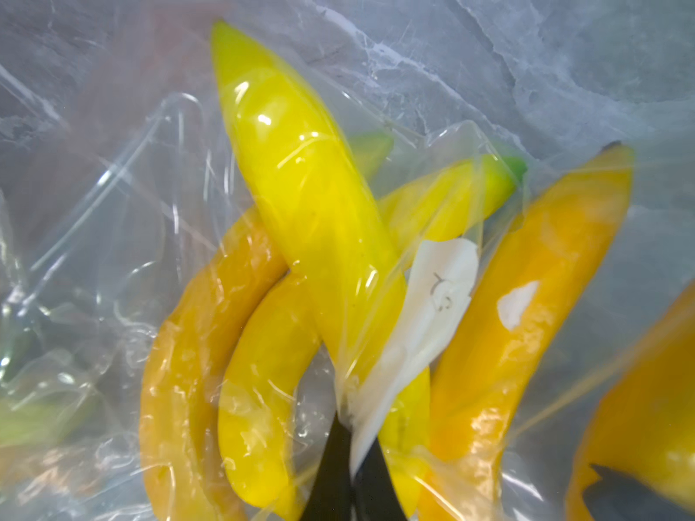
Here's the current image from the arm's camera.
Please estimate how far the spot at x=563, y=75 lies from the spot at x=692, y=114.
A) 7.1 centimeters B) 13.4 centimeters
Answer: A
Distance from the spot at x=40, y=222 to the spot at x=605, y=56?
A) 30.2 centimeters B) 19.4 centimeters
Answer: A
For this image, determine the depth of the spot at x=601, y=26.
A) 96.7 centimeters B) 51.7 centimeters C) 14.8 centimeters D) 27.7 centimeters
Answer: C
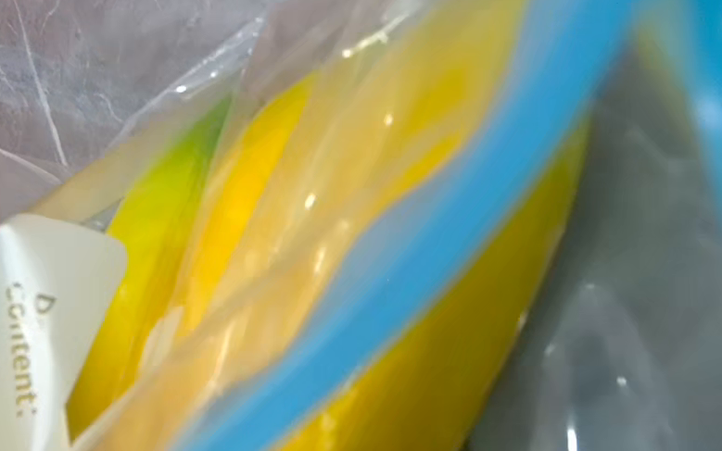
Please estimate how far the spot at x=426, y=345 lies from the spot at x=564, y=225.
A) 1.5 centimeters B) 0.3 centimeters C) 3.1 centimeters D) 0.7 centimeters
Answer: C
Distance from the spot at x=172, y=24 to the spot at x=134, y=119?
A) 2.3 centimeters B) 3.5 centimeters C) 1.5 centimeters D) 1.0 centimeters
Answer: B
For this image, determine the depth of the spot at x=564, y=225.
A) 3.1 centimeters B) 9.9 centimeters C) 4.5 centimeters D) 6.7 centimeters
Answer: B
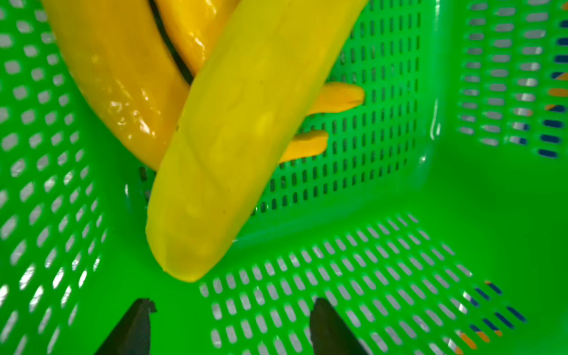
Please estimate how far the spot at x=367, y=130 lies from the spot at x=99, y=351.
A) 16.8 centimeters B) 9.6 centimeters
Answer: A
Distance from the spot at x=481, y=61 to the spot at x=449, y=51?
Answer: 1.8 centimeters
For this image, determine the depth of the spot at x=89, y=146.
A) 12.1 centimeters B) 5.6 centimeters
Answer: A
